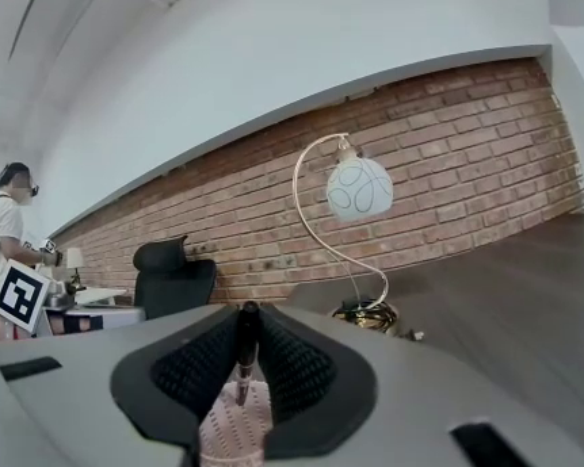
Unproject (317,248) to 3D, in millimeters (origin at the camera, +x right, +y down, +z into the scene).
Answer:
(102, 59, 826)

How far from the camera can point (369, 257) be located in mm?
773

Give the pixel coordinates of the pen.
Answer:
(247, 337)

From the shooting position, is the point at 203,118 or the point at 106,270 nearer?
the point at 203,118

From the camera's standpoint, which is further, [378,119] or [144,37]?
[144,37]

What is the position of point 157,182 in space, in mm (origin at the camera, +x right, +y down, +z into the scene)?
(-828, -306, 1069)

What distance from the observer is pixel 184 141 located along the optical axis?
824 millimetres

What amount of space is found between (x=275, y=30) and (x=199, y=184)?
2.780ft

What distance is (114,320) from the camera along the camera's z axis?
19.7cm

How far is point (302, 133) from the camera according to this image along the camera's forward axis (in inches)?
31.67

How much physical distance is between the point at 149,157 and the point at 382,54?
3.965ft

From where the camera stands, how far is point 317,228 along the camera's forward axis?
0.819 meters

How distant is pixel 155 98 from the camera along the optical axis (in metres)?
0.876

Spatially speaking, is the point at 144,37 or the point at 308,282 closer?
the point at 308,282

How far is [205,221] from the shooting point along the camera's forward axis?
976 millimetres

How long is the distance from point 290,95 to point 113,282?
1.868m

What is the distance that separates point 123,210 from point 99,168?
1.332ft

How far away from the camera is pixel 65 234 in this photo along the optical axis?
5.535ft
